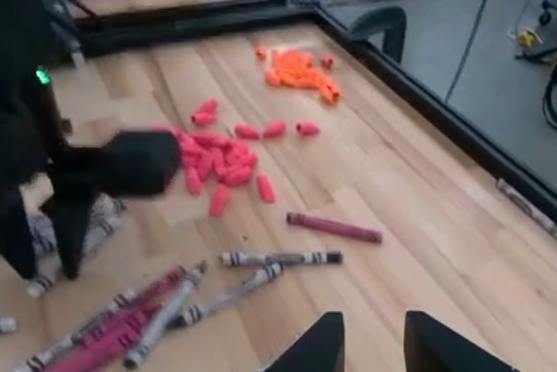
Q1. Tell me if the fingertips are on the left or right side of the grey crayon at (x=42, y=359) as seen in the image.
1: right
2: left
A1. 1: right

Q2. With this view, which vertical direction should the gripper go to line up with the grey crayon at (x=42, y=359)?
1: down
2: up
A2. 1: down

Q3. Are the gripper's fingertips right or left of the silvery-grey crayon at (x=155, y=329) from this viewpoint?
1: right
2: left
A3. 1: right

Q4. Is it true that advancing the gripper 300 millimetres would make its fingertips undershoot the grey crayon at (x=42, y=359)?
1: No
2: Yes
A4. 1: No

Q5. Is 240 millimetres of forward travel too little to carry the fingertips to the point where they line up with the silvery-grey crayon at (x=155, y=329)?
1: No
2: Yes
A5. 1: No

